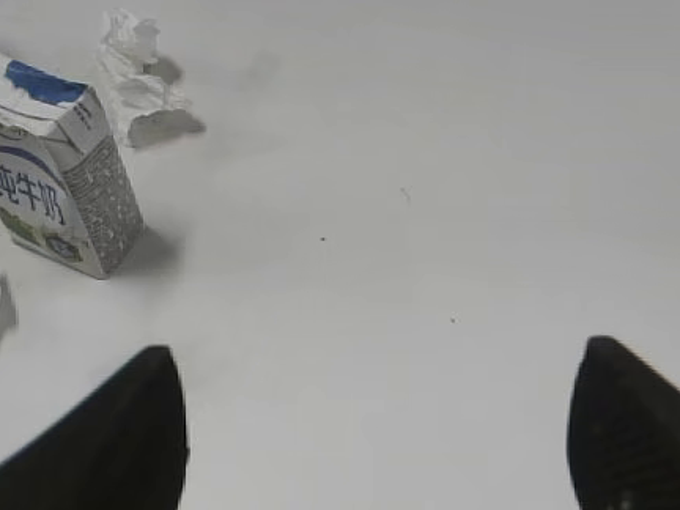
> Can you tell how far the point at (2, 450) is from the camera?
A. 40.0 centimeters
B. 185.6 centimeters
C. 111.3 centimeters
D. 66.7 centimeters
A.
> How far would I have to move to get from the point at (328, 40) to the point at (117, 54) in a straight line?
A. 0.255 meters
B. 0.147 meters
B.
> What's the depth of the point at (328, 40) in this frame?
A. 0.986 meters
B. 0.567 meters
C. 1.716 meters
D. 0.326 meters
B.
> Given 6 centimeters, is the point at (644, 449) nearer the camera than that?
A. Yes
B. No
B.
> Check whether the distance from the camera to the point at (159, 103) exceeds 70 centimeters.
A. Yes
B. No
B.
